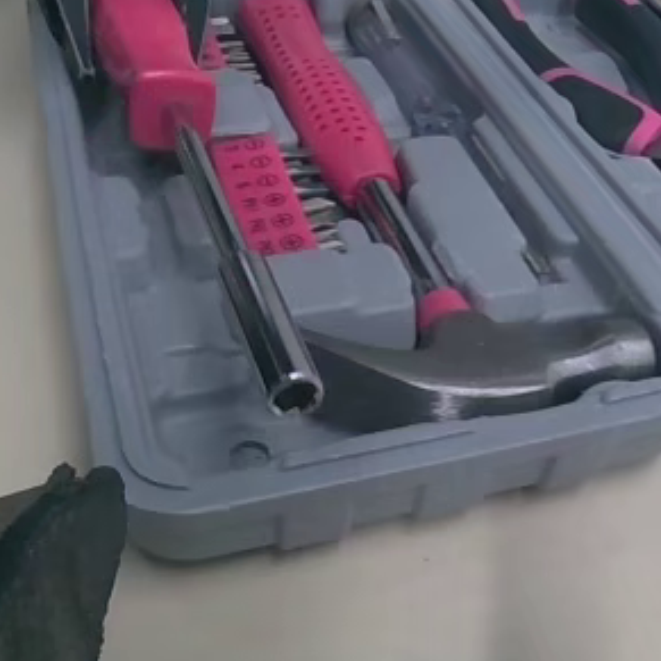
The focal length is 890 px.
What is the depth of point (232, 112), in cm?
21.9
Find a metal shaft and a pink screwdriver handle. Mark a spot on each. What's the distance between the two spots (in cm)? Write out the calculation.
Metal shaft: at (280, 360), depth: about 14.4 cm
Pink screwdriver handle: at (139, 37), depth: about 20.6 cm
Difference across the image: about 8.7 cm
Depth difference = 20.6 - 14.4 = 6.2 cm
Distance = sqrt(difference across the image^2 + depth difference^2) = sqrt(8.7^2 + 6.2^2) = 10.7 cm
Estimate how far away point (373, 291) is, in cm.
18.3
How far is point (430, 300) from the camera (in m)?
0.18
